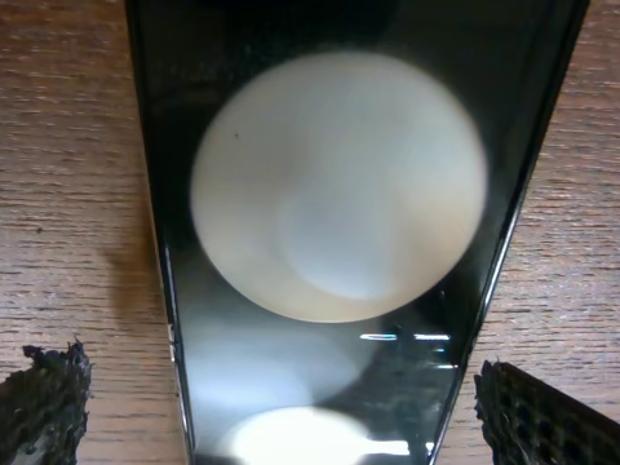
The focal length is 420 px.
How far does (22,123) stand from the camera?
81mm

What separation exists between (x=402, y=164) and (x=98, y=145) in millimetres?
61

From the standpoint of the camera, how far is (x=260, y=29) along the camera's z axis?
69 mm

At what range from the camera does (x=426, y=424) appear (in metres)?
0.116

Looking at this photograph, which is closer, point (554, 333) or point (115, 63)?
point (115, 63)

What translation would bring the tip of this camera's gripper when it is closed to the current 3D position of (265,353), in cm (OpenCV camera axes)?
(-0.6, -0.5, 0.5)

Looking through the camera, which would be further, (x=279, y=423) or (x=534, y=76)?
(x=279, y=423)

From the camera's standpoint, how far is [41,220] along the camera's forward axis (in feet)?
0.300

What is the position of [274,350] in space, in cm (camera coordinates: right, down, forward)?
(-0.9, 2.8, 10.0)

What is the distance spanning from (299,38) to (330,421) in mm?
94

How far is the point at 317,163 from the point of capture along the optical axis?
78 mm

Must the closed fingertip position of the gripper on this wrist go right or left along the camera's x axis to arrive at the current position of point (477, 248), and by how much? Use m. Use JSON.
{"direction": "right", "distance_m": 0.041}

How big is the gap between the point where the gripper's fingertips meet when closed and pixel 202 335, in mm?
23

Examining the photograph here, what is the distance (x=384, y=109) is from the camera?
0.245 ft

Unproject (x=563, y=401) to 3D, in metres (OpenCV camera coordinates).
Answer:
(0.045, 0.030, 0.076)

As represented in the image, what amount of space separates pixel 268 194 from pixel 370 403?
65 millimetres

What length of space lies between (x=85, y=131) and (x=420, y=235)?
71mm

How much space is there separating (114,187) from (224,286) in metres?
0.032

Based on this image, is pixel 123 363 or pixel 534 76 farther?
pixel 123 363

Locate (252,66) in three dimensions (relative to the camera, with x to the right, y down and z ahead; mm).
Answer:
(-10, -28, 71)

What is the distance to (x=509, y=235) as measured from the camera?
9.5 cm

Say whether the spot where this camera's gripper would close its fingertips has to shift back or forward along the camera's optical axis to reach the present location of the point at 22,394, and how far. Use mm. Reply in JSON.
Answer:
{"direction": "back", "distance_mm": 26}

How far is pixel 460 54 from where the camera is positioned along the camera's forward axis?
7.2 centimetres

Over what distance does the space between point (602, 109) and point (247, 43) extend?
7.1 centimetres

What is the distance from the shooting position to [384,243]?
86mm
